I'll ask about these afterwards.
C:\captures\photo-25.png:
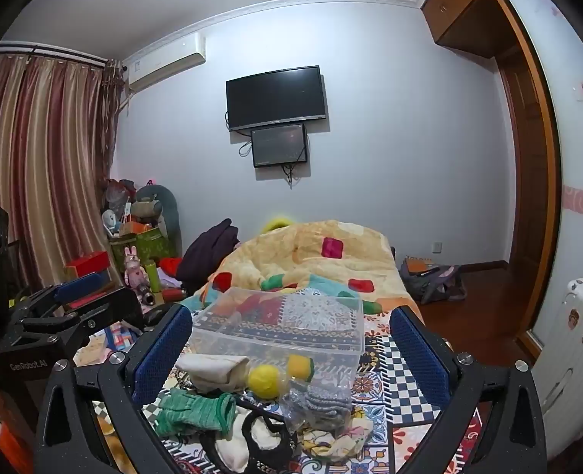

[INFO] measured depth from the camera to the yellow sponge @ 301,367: 24.7 cm.
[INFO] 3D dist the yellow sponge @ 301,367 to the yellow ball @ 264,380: 5.4 cm.
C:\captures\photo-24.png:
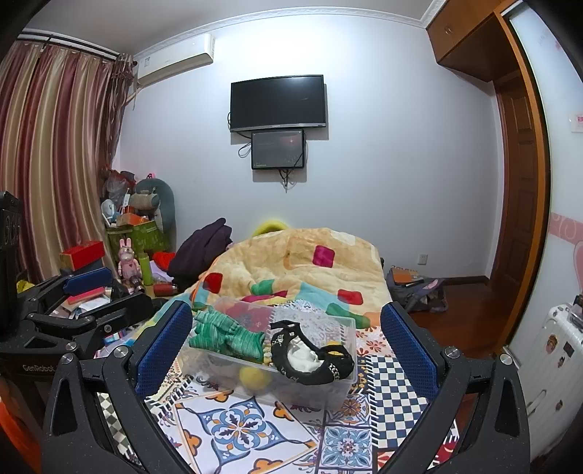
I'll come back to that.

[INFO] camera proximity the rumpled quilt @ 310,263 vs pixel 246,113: The rumpled quilt @ 310,263.
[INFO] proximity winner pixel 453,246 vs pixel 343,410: Pixel 343,410.
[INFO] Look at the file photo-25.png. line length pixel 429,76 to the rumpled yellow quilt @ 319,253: 173.7 cm.
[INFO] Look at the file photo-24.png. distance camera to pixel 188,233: 191.7 cm.
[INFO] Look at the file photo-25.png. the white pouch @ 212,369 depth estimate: 24.2 cm.
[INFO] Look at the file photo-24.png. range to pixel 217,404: 24.7 cm.
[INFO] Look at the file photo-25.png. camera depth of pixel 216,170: 178.6 cm.
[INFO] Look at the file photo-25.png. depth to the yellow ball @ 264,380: 25.6 cm.
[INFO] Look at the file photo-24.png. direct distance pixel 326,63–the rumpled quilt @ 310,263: 159.0 cm.
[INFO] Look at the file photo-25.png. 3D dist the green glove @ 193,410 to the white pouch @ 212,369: 5.9 cm.
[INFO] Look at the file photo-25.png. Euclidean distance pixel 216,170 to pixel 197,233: 57.1 cm.
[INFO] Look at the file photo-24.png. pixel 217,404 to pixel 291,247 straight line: 72.4 cm.
